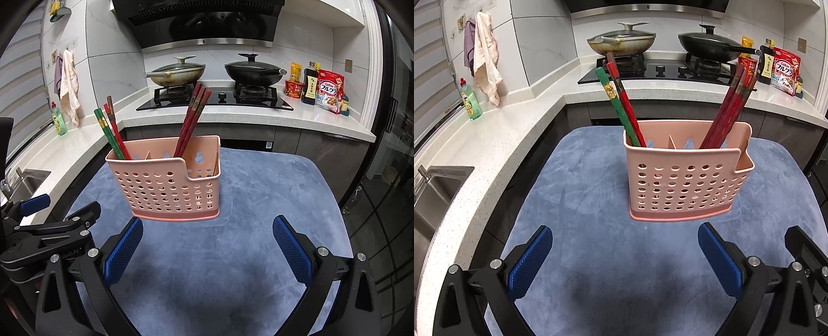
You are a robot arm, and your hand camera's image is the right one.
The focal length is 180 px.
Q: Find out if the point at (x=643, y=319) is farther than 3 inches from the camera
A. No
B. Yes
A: B
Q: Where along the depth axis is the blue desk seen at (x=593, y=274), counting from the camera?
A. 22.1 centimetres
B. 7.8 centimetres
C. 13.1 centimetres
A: A
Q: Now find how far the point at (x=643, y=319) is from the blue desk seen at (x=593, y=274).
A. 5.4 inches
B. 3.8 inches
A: B
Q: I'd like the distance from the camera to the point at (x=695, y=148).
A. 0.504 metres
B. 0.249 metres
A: B
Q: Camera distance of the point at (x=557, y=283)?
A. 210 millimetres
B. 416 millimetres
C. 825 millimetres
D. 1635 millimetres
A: A
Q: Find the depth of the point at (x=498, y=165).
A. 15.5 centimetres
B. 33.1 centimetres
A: B
